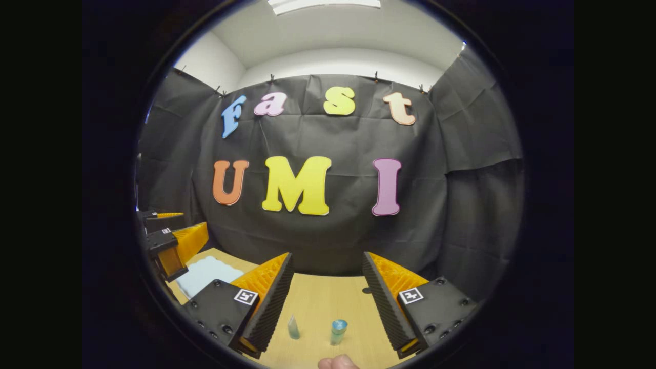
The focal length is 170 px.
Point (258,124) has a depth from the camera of 848 mm.
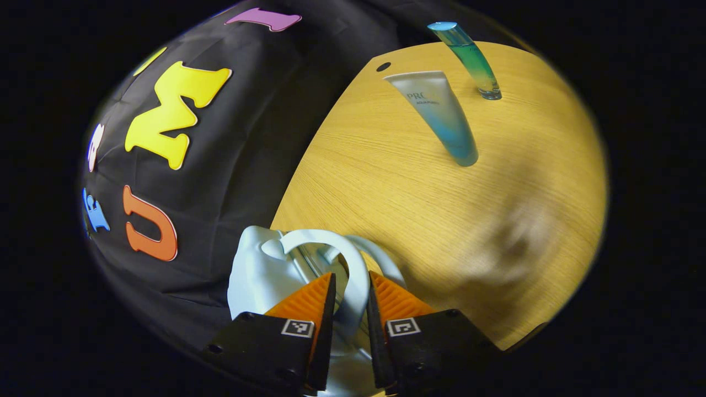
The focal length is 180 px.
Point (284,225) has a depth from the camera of 463 mm.
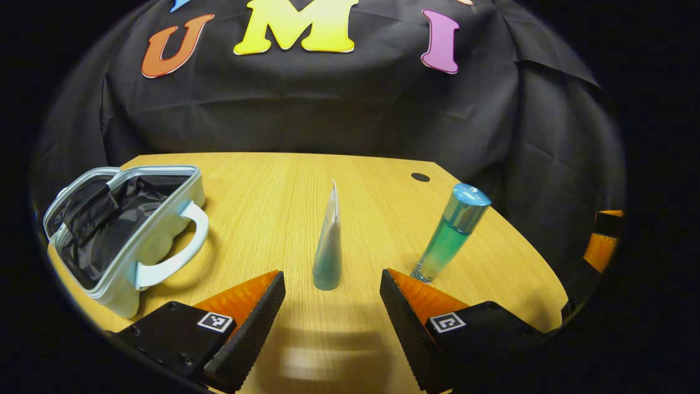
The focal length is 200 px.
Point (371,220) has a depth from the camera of 318 mm.
